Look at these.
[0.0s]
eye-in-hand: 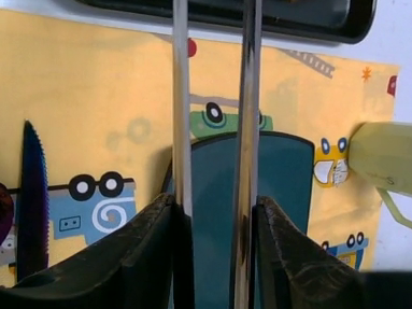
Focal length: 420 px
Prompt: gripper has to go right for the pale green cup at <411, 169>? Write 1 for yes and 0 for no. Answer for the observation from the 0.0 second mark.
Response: 1

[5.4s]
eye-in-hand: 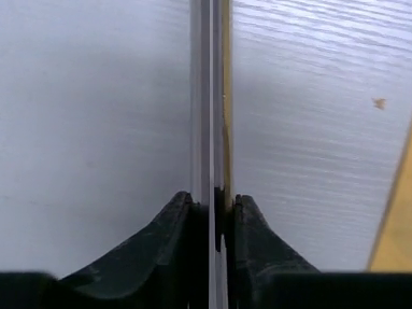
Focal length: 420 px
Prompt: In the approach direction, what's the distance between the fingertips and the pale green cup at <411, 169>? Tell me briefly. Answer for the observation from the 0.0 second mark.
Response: 0.184 metres more.

